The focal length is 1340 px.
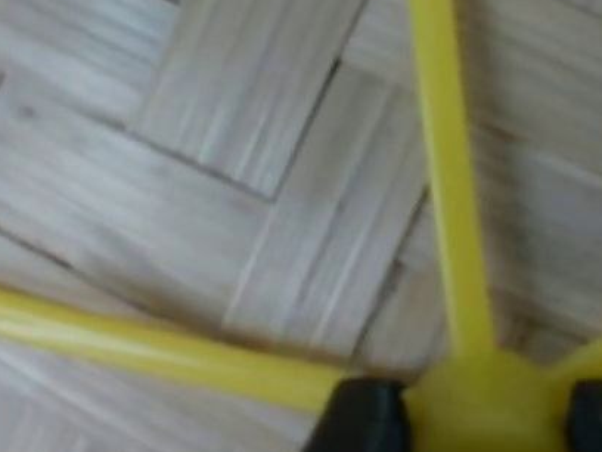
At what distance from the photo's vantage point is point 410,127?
12.3cm

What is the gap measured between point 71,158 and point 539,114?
0.149ft

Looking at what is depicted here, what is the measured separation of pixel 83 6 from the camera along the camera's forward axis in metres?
0.13

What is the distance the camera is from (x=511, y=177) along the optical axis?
0.12m

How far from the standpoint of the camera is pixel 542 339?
0.377ft

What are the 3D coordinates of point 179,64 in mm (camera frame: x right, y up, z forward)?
(-12, 15, 129)

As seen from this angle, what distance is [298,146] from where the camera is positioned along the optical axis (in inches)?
4.95

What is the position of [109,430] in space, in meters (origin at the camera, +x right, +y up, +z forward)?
(-0.018, -0.019, 0.130)

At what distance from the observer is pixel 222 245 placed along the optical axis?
0.13 m

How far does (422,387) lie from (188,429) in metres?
0.03

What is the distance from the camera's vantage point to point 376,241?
0.401 feet

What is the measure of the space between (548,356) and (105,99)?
4.9 centimetres

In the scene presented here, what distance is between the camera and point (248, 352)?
12.5 centimetres

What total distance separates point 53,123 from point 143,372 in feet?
0.08

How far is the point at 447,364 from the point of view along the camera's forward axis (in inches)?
4.46

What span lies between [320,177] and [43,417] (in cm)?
3.5

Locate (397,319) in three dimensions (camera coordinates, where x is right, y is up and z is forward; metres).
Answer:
(0.009, -0.008, 0.120)
